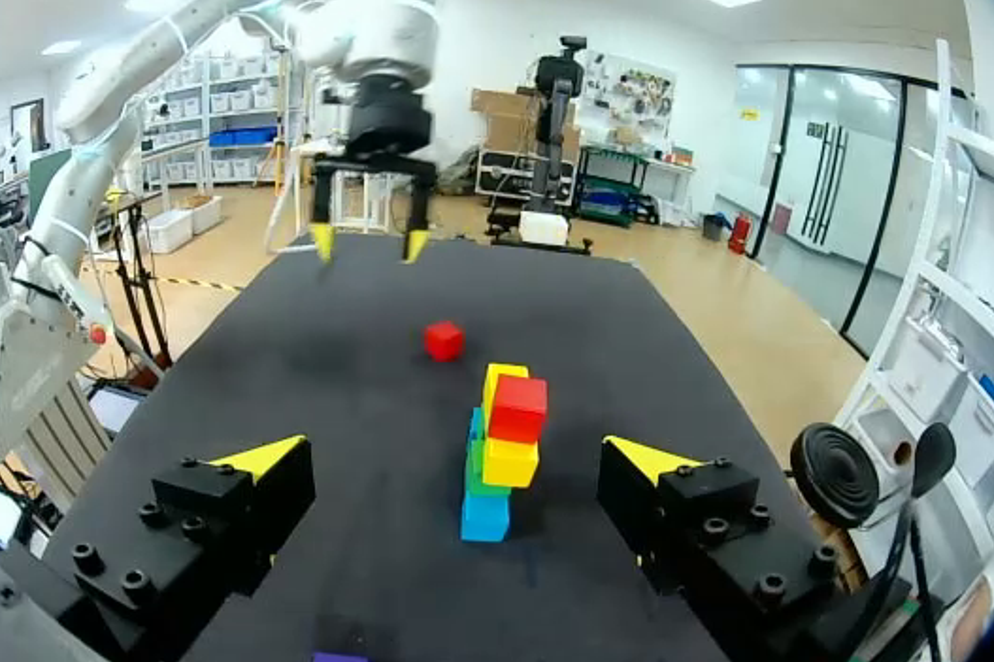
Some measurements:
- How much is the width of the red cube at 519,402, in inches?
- 1.2 inches
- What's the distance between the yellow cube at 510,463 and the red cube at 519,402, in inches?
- 1.6 inches
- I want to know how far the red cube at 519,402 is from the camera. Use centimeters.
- About 22.2 centimeters from the camera.
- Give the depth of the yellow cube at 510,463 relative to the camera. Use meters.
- Looks like 0.226 meters.
